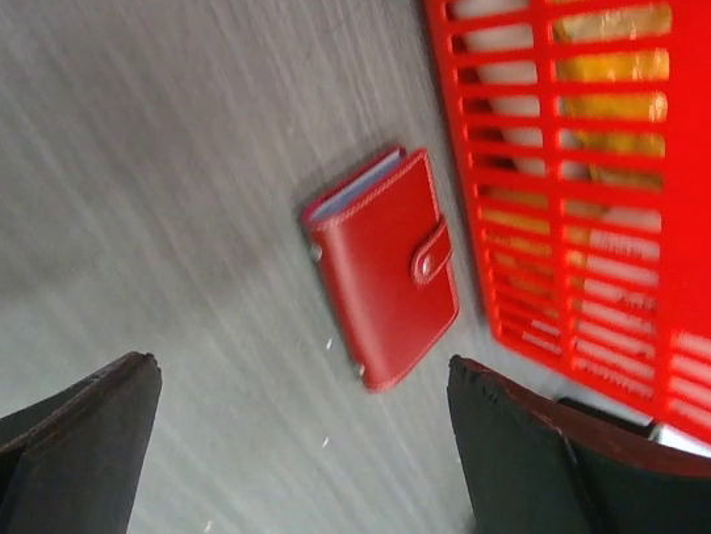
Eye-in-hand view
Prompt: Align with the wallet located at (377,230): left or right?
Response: Confirmed: right.

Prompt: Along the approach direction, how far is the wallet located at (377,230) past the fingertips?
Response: 93 millimeters more.

